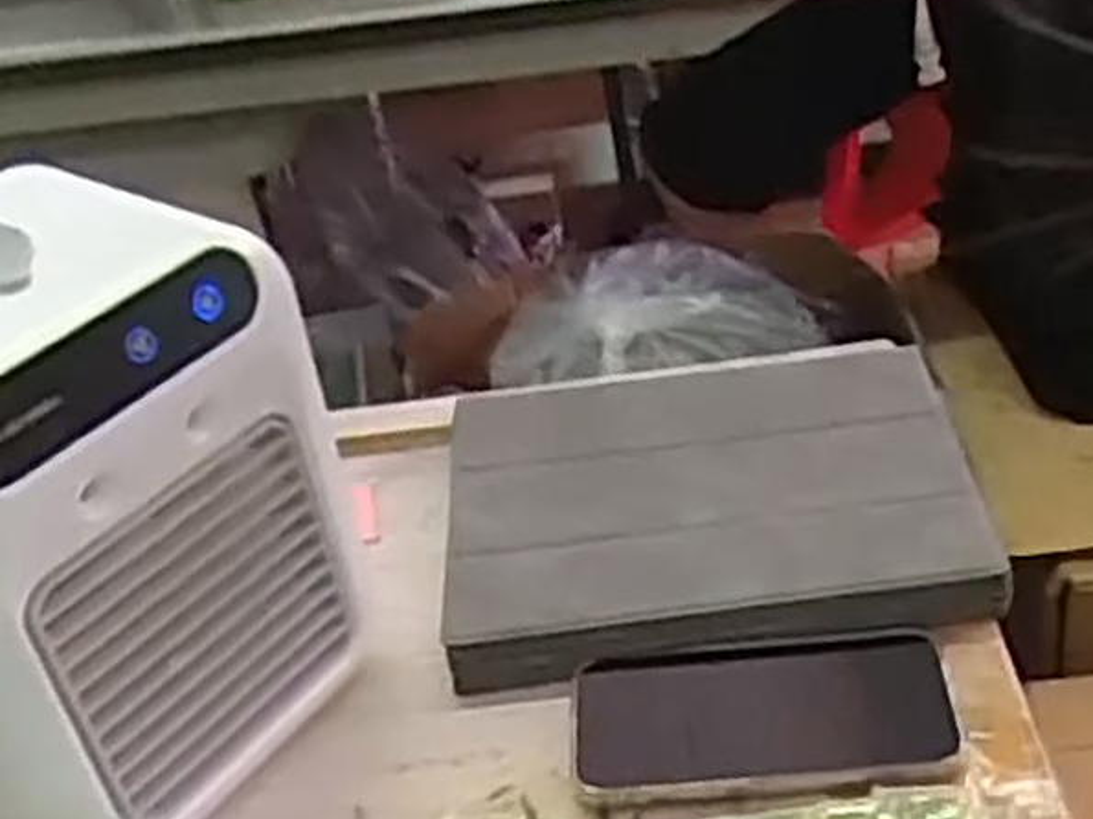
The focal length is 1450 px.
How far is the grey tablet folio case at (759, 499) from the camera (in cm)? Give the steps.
Edges: (441, 593), (991, 513)
Physical span ≈ 25.2 cm
Span in pixels = √((991 - 441)² + (593 - 513)²) = 556 px
Depth = focal length · physical span / span in pixels = 1450 · 25.2 / 556 = 65.7 cm
